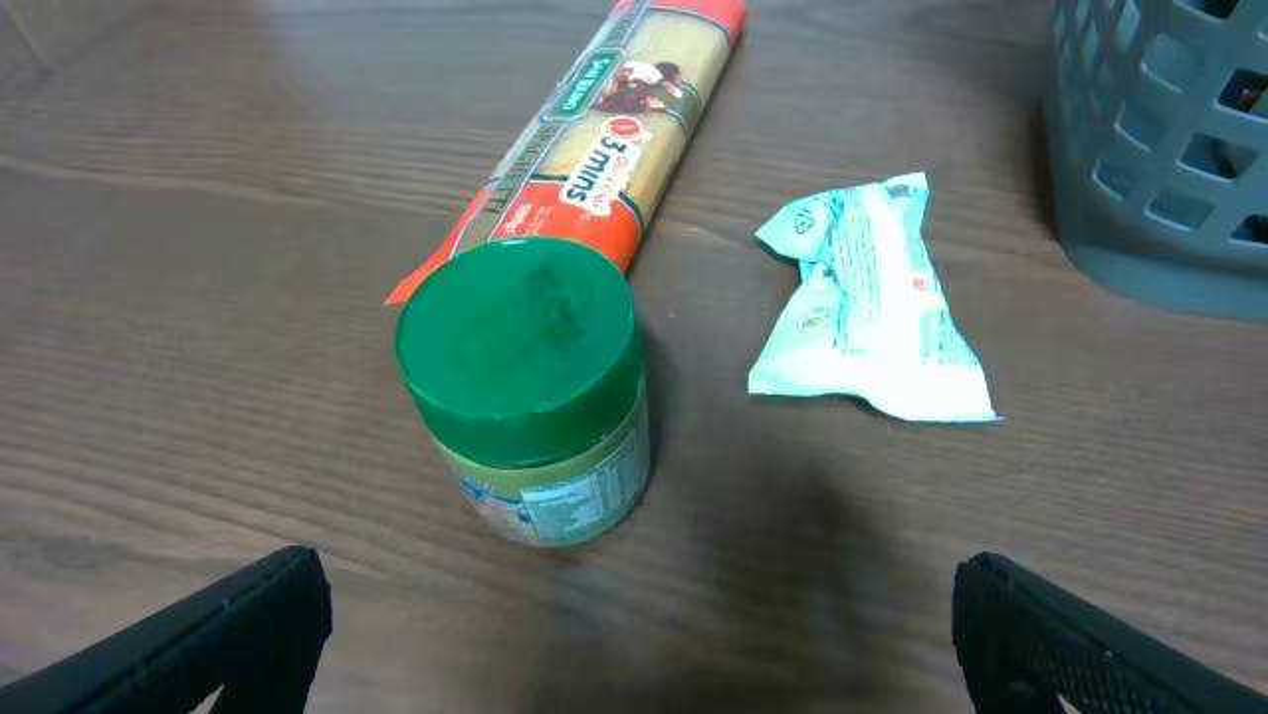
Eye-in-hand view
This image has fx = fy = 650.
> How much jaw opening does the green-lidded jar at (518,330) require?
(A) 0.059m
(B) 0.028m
A
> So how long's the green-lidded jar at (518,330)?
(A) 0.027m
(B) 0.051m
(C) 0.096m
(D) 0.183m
C
